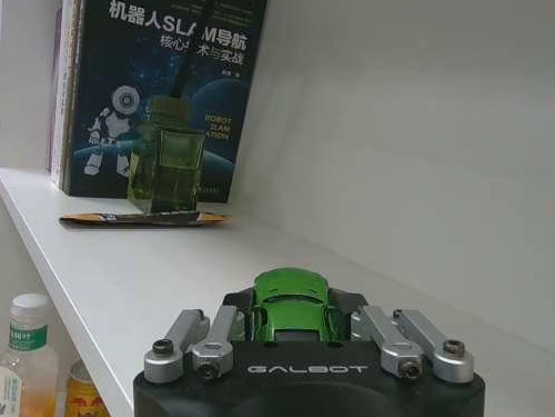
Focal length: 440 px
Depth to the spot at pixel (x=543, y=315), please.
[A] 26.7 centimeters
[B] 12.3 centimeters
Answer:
A
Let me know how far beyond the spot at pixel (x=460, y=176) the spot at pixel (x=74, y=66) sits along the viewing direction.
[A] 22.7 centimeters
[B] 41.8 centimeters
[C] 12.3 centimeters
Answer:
C
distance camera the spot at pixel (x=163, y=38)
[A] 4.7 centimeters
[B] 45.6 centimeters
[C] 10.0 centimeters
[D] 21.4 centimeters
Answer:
B
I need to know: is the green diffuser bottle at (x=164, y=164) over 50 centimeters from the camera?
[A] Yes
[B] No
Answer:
B
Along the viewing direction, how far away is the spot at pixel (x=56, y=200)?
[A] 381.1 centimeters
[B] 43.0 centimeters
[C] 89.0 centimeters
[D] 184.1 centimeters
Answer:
B
